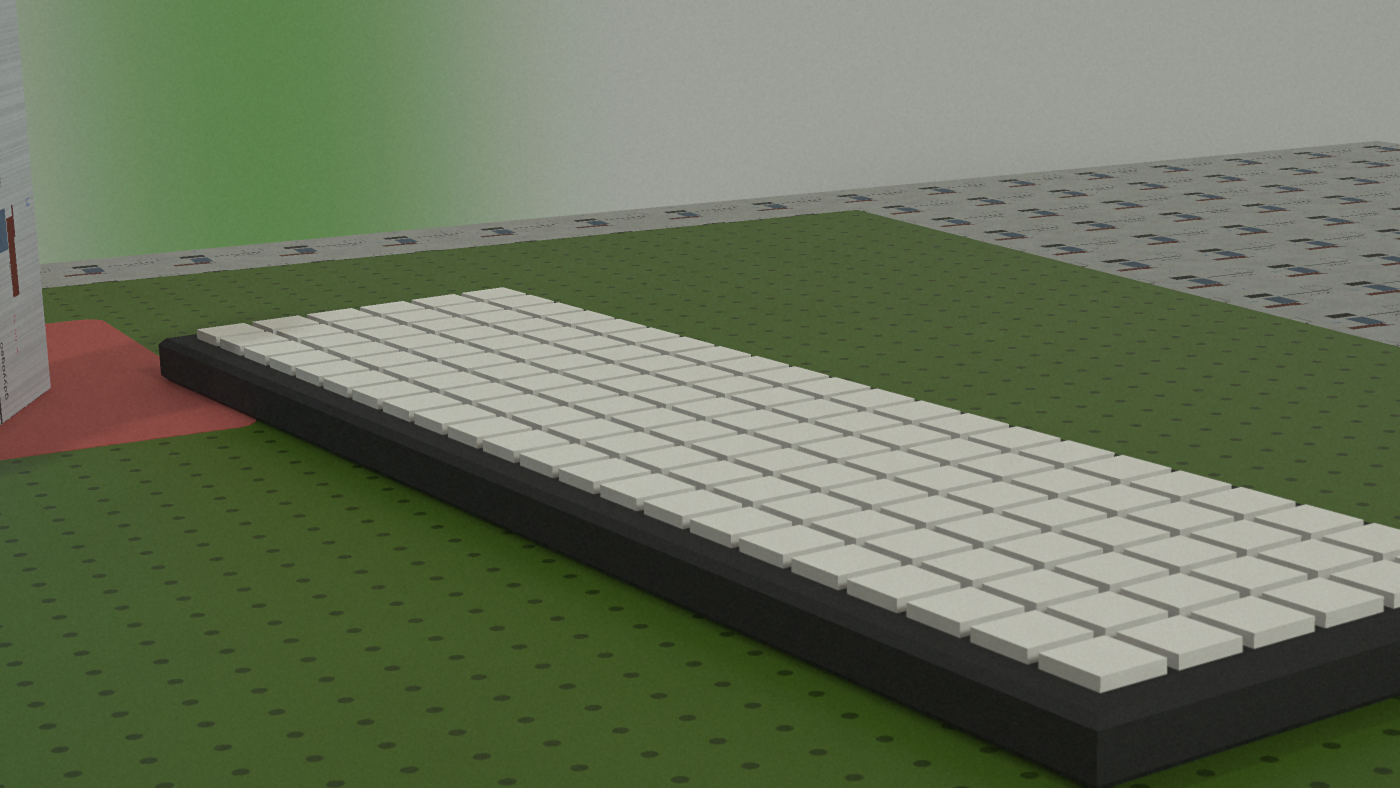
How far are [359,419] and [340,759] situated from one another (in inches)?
8.50

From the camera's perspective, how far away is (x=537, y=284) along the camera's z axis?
911 millimetres

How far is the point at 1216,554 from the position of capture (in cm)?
47.9

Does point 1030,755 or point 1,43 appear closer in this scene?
point 1030,755

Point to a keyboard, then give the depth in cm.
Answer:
(851, 523), 50.9 cm

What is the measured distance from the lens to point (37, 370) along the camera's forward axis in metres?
0.733

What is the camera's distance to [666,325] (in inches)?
32.41

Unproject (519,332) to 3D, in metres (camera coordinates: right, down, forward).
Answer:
(-0.056, -0.019, 0.730)

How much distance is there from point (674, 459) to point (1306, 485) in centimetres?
16.1

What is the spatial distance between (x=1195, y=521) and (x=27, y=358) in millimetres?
384

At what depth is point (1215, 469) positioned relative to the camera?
612mm

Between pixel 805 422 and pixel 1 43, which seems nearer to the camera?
pixel 805 422

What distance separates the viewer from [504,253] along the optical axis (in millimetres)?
987

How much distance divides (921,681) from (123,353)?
1.438ft

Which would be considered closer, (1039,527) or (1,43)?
(1039,527)

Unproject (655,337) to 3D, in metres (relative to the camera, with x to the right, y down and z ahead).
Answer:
(-0.014, -0.017, 0.715)

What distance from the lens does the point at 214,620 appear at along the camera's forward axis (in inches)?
20.13

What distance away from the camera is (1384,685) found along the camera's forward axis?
1.440 feet
